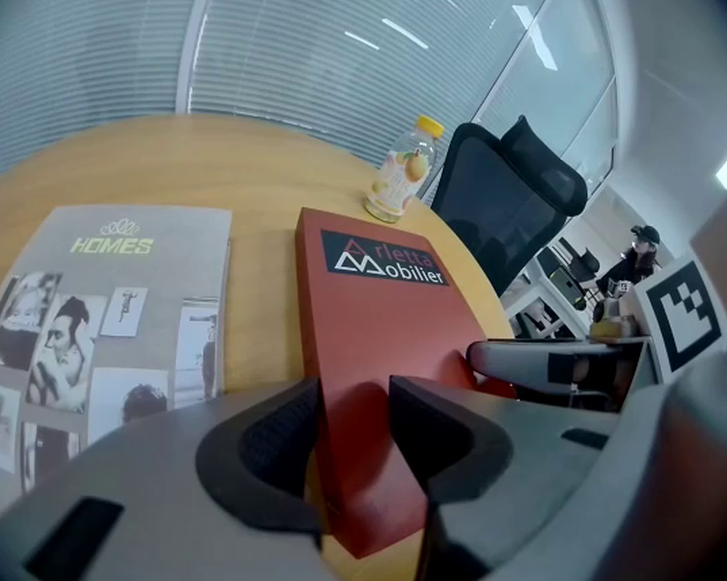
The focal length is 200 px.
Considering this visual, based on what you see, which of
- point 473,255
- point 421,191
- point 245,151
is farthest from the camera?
point 421,191

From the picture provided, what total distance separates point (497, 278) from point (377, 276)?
0.738 m

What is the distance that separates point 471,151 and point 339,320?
642 millimetres

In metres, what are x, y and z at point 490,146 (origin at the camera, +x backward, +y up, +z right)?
(-0.451, 0.395, 0.362)

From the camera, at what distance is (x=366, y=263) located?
0.152 m

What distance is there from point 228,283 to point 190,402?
0.332 ft

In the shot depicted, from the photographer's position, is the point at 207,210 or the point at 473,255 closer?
the point at 207,210

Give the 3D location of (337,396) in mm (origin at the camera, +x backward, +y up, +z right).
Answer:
(-102, -56, -13)

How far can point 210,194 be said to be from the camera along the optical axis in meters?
0.194

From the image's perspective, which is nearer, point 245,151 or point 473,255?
point 245,151

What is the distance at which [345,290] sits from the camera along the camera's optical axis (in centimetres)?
13.3

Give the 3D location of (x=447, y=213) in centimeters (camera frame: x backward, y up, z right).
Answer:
(-60.8, 24.4, 27.0)

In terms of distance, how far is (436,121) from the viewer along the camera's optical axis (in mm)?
677

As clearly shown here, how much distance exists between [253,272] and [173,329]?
91 mm

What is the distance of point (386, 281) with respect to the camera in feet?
0.495

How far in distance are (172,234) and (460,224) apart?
2.301 feet

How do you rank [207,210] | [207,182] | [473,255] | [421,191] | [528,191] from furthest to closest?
1. [421,191]
2. [473,255]
3. [528,191]
4. [207,182]
5. [207,210]

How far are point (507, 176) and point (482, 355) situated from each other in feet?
1.927

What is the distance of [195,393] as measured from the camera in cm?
6.7

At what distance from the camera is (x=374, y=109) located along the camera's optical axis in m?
0.577

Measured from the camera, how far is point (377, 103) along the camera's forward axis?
0.563 m

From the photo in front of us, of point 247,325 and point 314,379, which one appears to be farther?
point 247,325

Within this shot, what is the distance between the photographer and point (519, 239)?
0.586 meters
